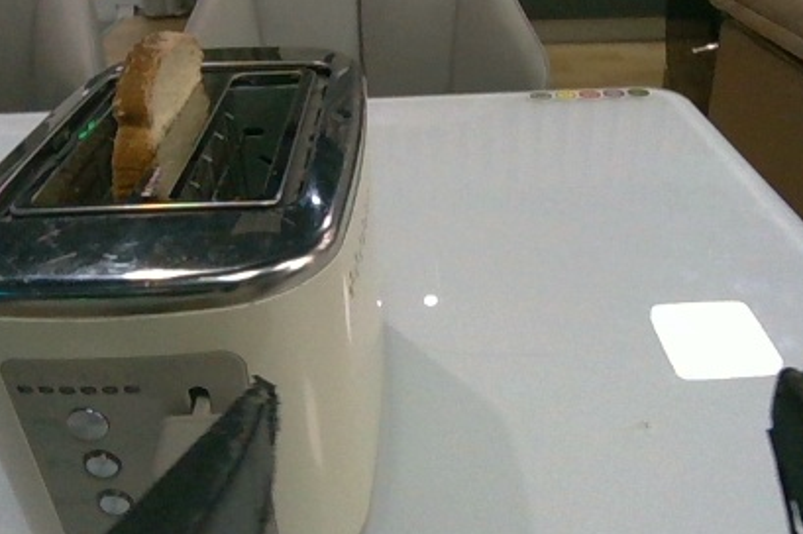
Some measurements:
does the gripper need to shift right to line up with the bread
no

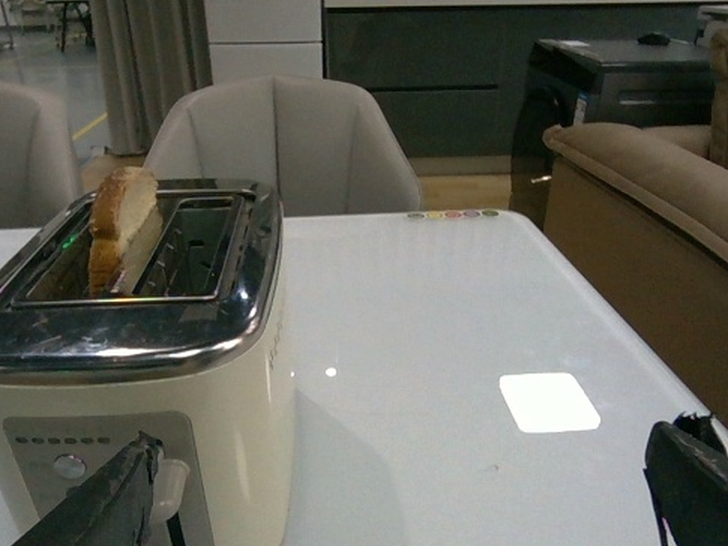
does the gripper need to shift right to line up with the bread
no

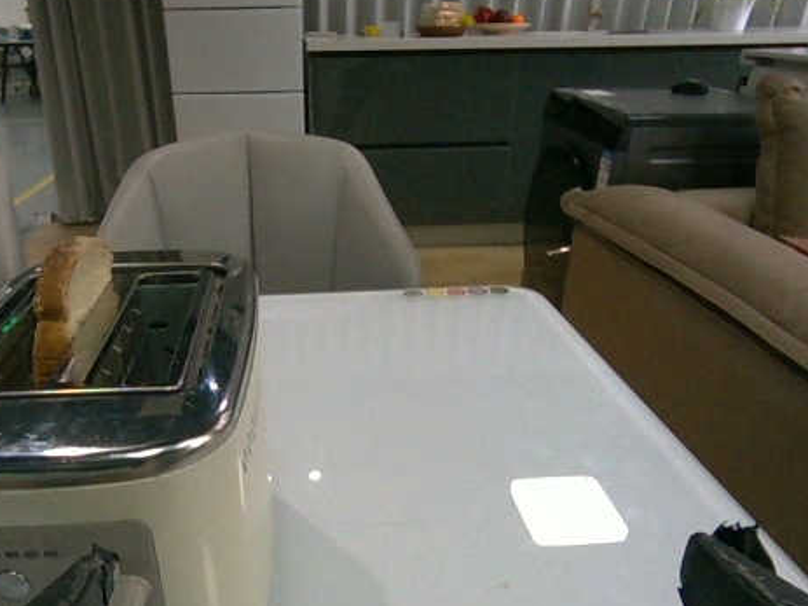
does the gripper need to shift right to line up with the toaster
no

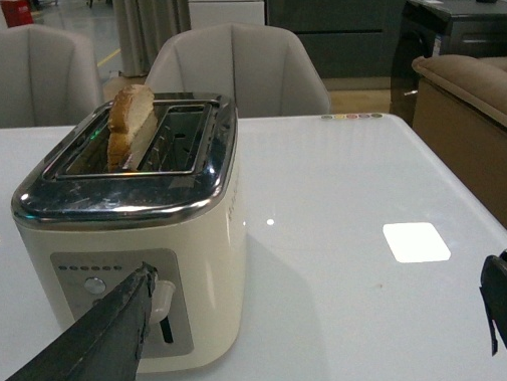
does the gripper need to shift right to line up with the toaster
no

